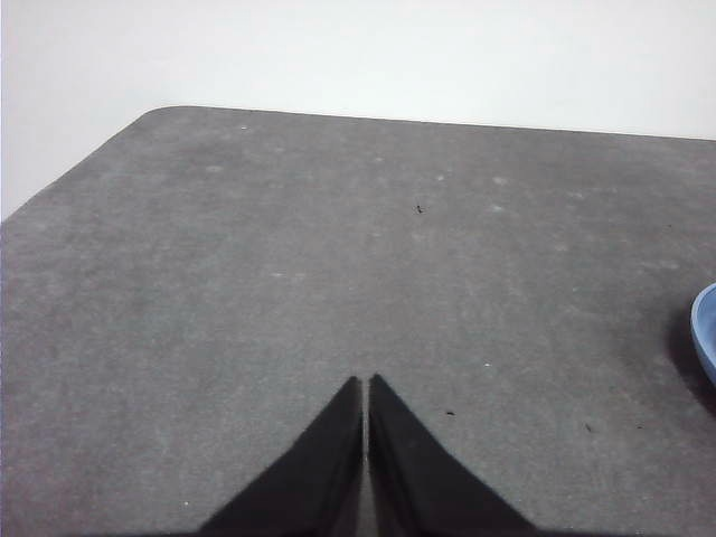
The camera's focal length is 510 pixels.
Give the depth of the point at (537, 363) relative to the camera. Use inches. No need to be exact.
12 inches

Find the depth of the point at (652, 368). Use inches. No need to be exact.
12 inches

Need to know the nearer one: the point at (473, 503) or the point at (361, 455).
the point at (473, 503)

So how far away from us is the point at (601, 395) in this picture (inches)? No need to be exact.
11 inches

Length of the straight line joining the point at (361, 455) and the point at (330, 387) (inches)? No need to be exact.
7 inches

How far is the point at (612, 363) from me, looking through this camera (inches)? No need to be exact.
12 inches

What's the straight distance from the point at (612, 363) over to the point at (473, 503) (inches)? No need to be exact.
11 inches

